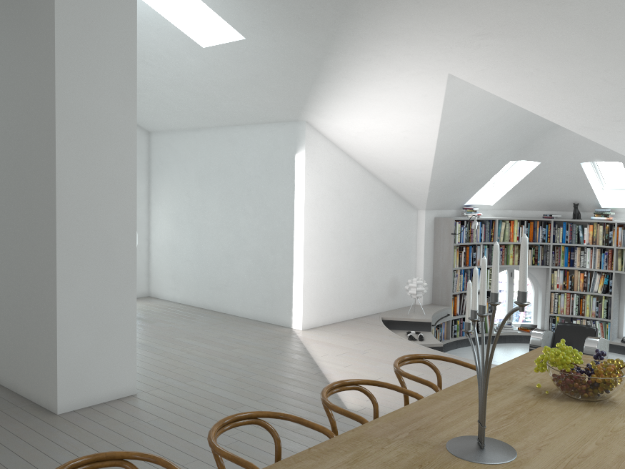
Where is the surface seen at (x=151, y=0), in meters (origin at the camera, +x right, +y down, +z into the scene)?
(-1.59, -2.31, 6.21)

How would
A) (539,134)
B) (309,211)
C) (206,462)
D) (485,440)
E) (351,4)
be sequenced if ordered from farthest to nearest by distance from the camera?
(539,134) → (309,211) → (351,4) → (206,462) → (485,440)

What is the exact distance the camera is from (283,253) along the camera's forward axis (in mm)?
8136

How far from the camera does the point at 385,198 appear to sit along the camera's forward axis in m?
9.14

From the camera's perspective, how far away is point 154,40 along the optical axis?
22.6ft

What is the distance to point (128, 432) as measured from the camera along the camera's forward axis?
15.1ft

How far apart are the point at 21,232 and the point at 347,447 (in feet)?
12.6

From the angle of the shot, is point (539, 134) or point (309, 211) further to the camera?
point (539, 134)

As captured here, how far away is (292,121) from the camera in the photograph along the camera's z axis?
7926 mm

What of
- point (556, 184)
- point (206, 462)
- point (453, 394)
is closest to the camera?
point (453, 394)

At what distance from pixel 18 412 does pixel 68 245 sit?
137 cm

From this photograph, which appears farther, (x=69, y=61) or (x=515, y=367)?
(x=69, y=61)

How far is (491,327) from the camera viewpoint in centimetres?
232

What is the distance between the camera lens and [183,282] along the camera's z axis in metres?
9.57

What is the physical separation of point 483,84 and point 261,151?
3376 mm

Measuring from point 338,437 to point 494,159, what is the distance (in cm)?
693

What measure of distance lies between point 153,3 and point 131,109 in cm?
160

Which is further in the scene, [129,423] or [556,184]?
[556,184]

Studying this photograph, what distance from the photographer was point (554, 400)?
305 centimetres

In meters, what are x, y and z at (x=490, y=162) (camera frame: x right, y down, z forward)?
(2.48, -1.00, 8.84)

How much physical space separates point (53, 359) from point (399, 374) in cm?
277

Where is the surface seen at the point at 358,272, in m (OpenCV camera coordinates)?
(0.63, 0.53, 8.77)

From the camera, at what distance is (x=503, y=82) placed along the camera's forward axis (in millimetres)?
5693
